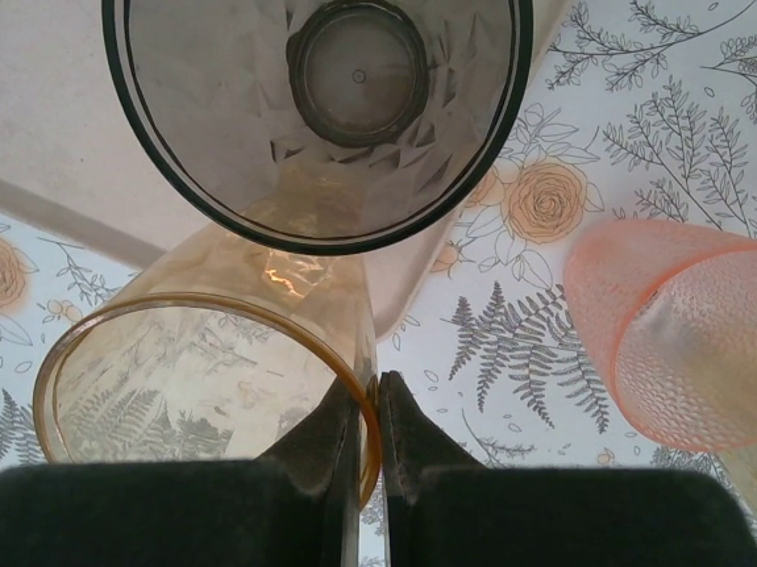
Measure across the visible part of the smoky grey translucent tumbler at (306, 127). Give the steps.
Actual size ≈ 7.8 cm
Endpoints: (133, 127), (510, 127)
Size in pixels = 510 - 133 = 377 px
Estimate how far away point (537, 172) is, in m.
0.24
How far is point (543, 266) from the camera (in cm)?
26.1
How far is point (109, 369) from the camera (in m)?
0.14
